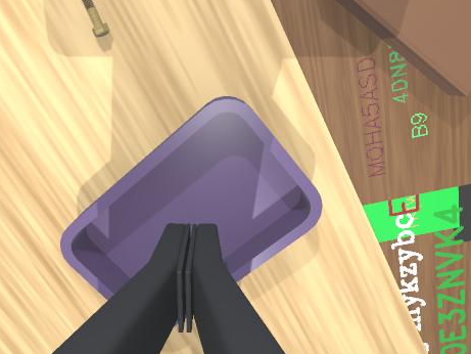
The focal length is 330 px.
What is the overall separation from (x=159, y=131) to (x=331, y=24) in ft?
0.297

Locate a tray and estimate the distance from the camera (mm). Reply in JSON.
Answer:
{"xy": [197, 193], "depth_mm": 164}

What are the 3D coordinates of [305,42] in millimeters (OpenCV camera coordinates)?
(31, -60, 150)

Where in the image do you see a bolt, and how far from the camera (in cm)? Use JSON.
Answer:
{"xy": [92, 11], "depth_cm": 13.6}

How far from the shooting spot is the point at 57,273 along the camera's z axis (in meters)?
0.177

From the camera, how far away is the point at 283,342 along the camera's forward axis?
0.196m

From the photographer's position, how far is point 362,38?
15.1 centimetres

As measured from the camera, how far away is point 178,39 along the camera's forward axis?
14.6 centimetres

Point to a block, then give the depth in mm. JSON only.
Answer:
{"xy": [416, 3], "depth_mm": 134}

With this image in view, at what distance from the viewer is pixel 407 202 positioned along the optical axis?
0.575ft

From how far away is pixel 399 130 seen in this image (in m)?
0.164

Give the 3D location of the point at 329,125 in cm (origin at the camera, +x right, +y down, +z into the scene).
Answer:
(4.4, -2.4, 16.2)

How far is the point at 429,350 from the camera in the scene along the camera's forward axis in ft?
0.666

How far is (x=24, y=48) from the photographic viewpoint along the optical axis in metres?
0.143

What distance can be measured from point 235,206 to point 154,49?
82mm
